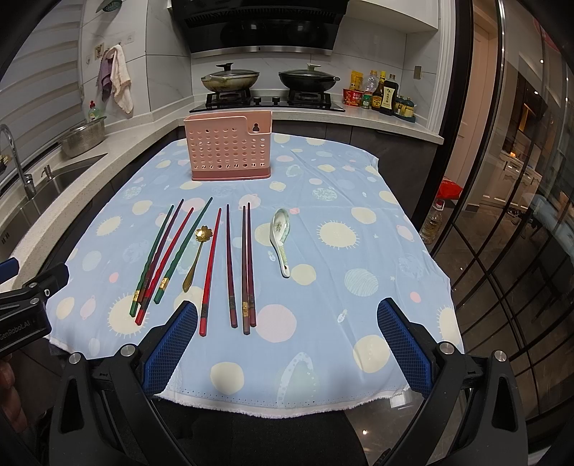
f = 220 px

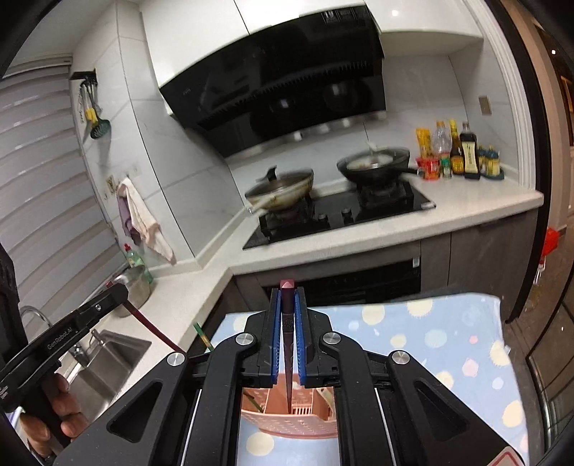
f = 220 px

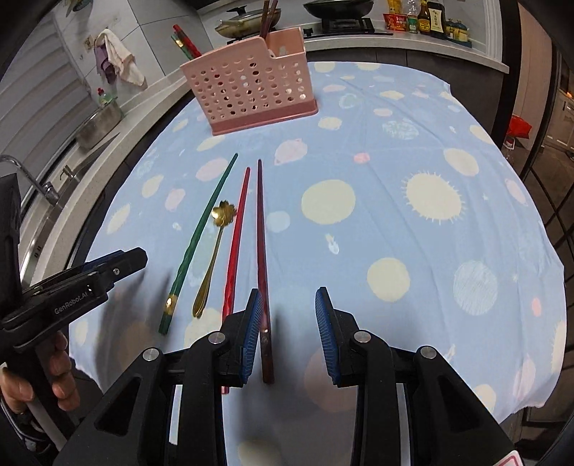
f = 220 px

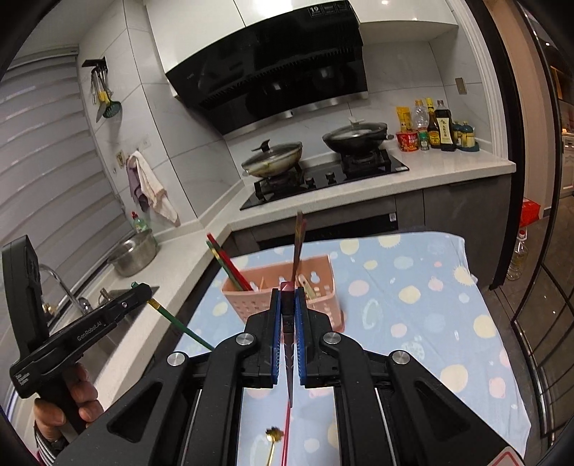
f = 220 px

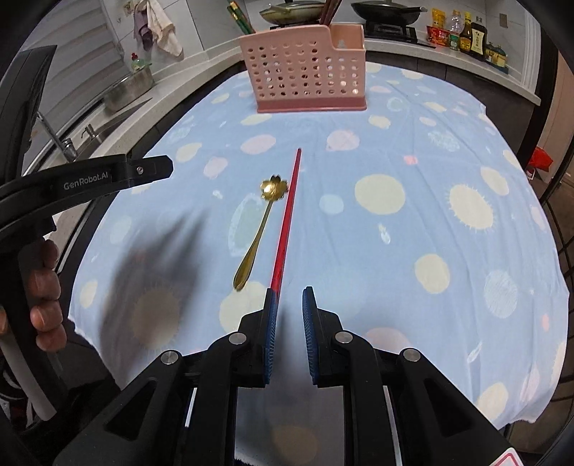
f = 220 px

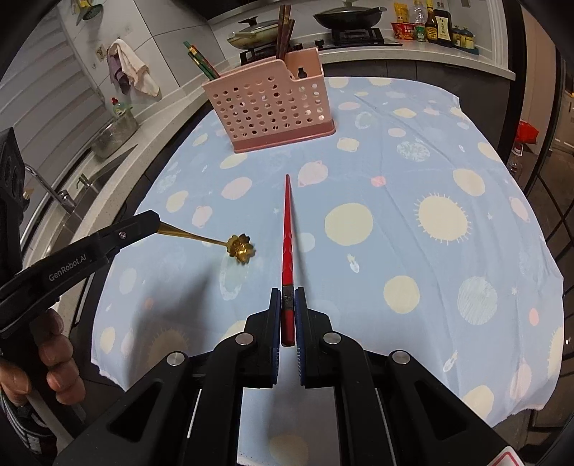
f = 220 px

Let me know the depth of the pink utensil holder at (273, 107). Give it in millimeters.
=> 296 mm
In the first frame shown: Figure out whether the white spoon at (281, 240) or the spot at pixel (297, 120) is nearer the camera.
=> the white spoon at (281, 240)
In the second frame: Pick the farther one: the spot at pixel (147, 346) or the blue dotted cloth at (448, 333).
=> the spot at pixel (147, 346)
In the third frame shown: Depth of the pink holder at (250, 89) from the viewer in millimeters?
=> 269 mm
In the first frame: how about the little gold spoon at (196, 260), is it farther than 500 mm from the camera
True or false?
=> false
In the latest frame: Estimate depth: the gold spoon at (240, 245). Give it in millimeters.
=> 228 mm
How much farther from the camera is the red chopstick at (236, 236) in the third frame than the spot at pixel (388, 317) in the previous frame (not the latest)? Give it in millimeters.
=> 67 mm
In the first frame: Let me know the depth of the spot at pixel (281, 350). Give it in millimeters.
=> 214 mm
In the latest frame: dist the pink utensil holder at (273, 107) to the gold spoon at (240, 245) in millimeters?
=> 221 mm
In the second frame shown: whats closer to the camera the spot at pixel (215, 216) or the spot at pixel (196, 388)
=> the spot at pixel (196, 388)
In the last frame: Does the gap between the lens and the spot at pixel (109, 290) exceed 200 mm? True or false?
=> true
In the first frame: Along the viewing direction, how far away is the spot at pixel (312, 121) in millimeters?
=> 867 mm
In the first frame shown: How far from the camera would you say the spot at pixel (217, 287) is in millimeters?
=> 269 mm
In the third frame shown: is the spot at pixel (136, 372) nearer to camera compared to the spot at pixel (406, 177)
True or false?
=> true
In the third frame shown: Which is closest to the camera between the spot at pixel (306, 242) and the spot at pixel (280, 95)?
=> the spot at pixel (306, 242)
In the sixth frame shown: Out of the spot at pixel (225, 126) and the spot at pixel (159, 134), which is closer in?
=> the spot at pixel (225, 126)
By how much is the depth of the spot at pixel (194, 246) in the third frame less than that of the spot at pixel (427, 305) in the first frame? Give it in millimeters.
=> 45 mm
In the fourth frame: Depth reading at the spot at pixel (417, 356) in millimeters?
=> 281 mm
